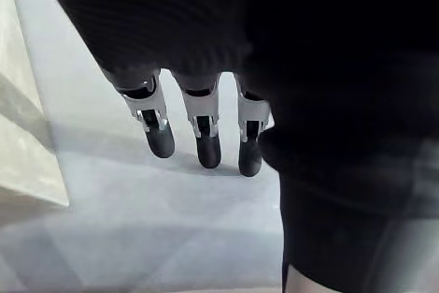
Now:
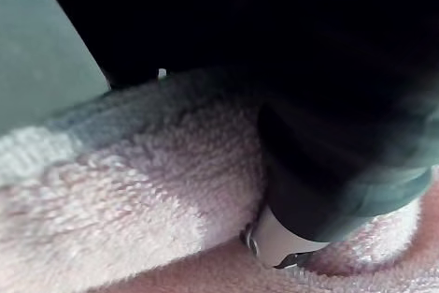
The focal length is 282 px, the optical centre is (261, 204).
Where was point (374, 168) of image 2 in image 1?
out of view
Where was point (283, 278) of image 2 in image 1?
out of view
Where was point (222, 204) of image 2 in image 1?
out of view
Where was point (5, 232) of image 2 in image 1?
out of view
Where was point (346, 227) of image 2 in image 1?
out of view
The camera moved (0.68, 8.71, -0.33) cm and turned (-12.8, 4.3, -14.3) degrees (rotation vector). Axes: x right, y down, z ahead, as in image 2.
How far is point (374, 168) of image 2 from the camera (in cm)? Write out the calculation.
Match in image 1: out of view, so can't triangulate
Depth ≈ 6.4 cm
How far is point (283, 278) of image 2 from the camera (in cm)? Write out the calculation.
Match in image 1: out of view, so can't triangulate
Depth ≈ 8.9 cm
